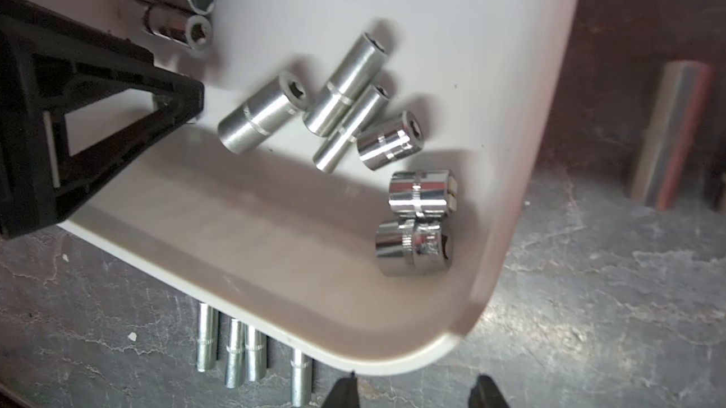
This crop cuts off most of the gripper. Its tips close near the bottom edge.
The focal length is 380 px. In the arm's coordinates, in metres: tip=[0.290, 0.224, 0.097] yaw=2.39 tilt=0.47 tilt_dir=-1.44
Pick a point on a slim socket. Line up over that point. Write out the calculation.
Slim socket: pixel (372, 102)
Going straight down, the gripper lands at: (440, 348)
Gap right in the image: about -0.050 m
Gap up in the image: about 0.072 m
Image right, in the arm's axes = (cos(yaw), sin(yaw)) = (cos(2.39), sin(2.39)) = (-0.731, 0.683)
Image up, in the arm's axes = (-sin(yaw), cos(yaw)) = (-0.683, -0.731)
Move = gap right * image right + gap up * image up = -0.050 * (-0.731, 0.683) + 0.072 * (-0.683, -0.731) = (-0.013, -0.087) m
New position = tip + move = (0.290, 0.224) + (-0.013, -0.087) = (0.277, 0.137) m
Length of the move = sqrt((-0.013)^2 + (-0.087)^2) = 0.088 m
Lined up before the move (within 0.02 m)? 0.088 >= 0.02, so no
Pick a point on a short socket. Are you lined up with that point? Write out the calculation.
Short socket: pixel (282, 100)
Going straight down, the gripper lands at: (440, 348)
Gap right in the image: about -0.095 m
Gap up in the image: about 0.074 m
Image right, in the arm's axes = (cos(yaw), sin(yaw)) = (cos(2.39), sin(2.39)) = (-0.731, 0.683)
Image up, in the arm's axes = (-sin(yaw), cos(yaw)) = (-0.683, -0.731)
Move = gap right * image right + gap up * image up = -0.095 * (-0.731, 0.683) + 0.074 * (-0.683, -0.731) = (0.019, -0.119) m
New position = tip + move = (0.290, 0.224) + (0.019, -0.119) = (0.309, 0.105) m
Length of the move = sqrt(0.019^2 + (-0.119)^2) = 0.121 m
Lined up (within 0.02 m)? 0.121 >= 0.02, so no
